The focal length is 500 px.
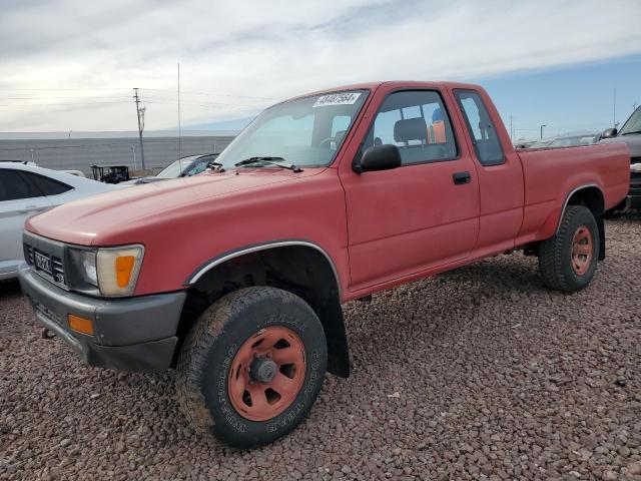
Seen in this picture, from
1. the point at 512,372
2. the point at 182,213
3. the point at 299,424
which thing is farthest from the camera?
the point at 512,372

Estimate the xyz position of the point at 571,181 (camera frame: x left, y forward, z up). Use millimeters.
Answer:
(-2276, 4527, 531)

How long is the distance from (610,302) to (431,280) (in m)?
1.67

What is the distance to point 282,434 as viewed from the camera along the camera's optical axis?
8.73 ft

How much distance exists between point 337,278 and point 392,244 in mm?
494

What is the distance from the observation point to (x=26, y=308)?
5176 millimetres

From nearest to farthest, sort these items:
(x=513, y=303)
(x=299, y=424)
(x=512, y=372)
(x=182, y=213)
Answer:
1. (x=182, y=213)
2. (x=299, y=424)
3. (x=512, y=372)
4. (x=513, y=303)

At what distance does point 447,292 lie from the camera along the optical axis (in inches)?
195

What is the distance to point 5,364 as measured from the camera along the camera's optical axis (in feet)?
12.5

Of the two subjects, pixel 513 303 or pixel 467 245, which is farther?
pixel 513 303

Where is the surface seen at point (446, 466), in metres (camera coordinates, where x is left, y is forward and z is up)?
(-0.61, 2.42, -1.10)

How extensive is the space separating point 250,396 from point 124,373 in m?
1.39

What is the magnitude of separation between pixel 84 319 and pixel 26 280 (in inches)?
36.5

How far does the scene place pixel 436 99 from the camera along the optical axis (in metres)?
3.76

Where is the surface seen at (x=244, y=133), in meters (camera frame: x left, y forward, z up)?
(0.60, 3.93, 0.84)

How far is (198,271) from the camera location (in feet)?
7.72

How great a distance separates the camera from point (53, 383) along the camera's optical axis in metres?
3.45

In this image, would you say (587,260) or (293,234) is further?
(587,260)

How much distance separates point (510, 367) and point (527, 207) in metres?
1.43

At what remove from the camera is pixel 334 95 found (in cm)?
353

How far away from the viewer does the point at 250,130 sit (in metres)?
3.91

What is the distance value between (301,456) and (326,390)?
66 centimetres

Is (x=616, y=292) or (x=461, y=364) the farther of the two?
(x=616, y=292)
